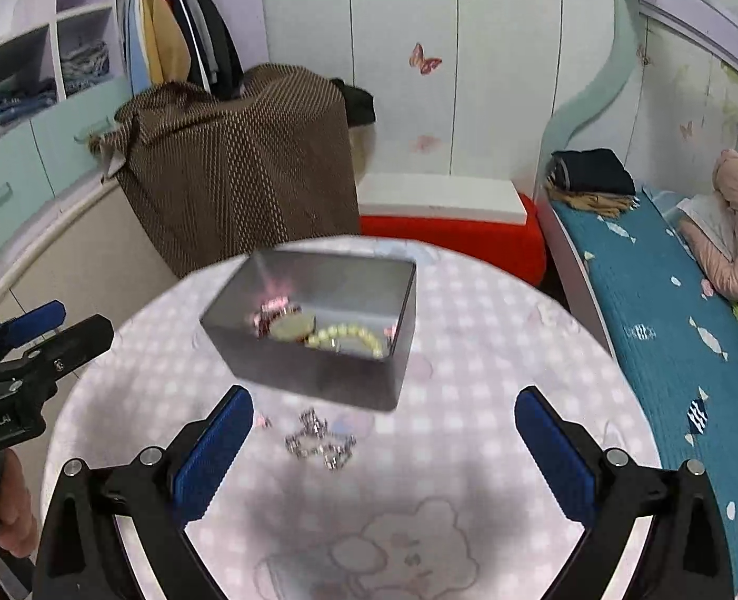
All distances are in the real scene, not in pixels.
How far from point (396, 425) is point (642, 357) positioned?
64.5cm

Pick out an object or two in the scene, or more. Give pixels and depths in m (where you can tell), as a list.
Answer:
- small pink stud [263,421]: 0.226 m
- pink checked cloth [478,376]: 0.240 m
- teal cover [689,334]
- grey metal box [326,371]: 0.204 m
- pearl bracelet [351,331]
- red stool [468,239]: 1.075 m

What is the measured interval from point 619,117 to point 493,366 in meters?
1.36

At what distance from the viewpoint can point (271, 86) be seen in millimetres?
651

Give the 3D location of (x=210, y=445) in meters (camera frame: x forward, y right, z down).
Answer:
(0.078, -0.045, 0.041)

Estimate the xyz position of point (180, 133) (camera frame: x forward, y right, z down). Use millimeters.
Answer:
(571, -429, -371)

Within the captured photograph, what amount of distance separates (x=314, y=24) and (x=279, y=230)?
937mm

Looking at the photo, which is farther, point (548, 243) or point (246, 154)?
point (548, 243)

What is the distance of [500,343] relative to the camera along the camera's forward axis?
0.26 metres

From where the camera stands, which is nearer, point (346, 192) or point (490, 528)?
point (490, 528)

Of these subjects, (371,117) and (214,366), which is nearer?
(214,366)

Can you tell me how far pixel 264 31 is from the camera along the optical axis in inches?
35.89

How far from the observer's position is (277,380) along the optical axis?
0.23m

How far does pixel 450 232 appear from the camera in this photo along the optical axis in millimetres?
1070

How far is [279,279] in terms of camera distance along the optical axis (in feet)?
0.96

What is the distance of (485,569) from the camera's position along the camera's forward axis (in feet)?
0.44

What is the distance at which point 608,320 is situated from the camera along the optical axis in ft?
2.03

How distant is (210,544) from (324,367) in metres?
0.15
